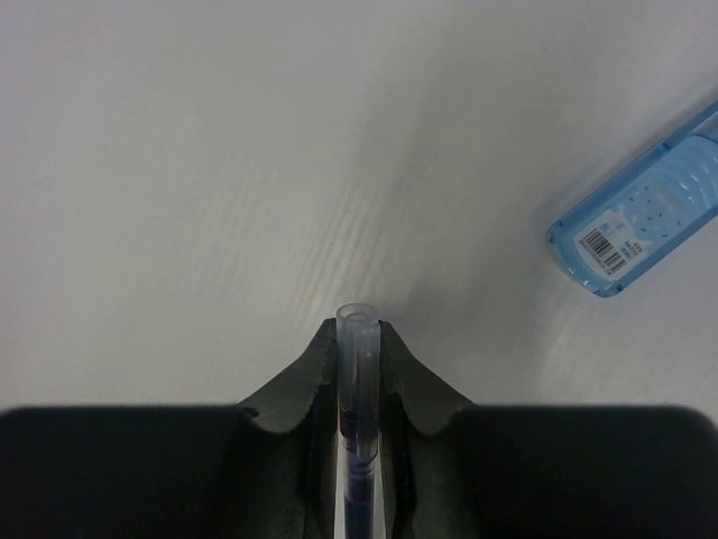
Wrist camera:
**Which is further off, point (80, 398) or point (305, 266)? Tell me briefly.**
Point (80, 398), by depth.

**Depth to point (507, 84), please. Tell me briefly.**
About 5.4 in.

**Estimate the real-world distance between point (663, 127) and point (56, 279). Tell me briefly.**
About 9.3 in.

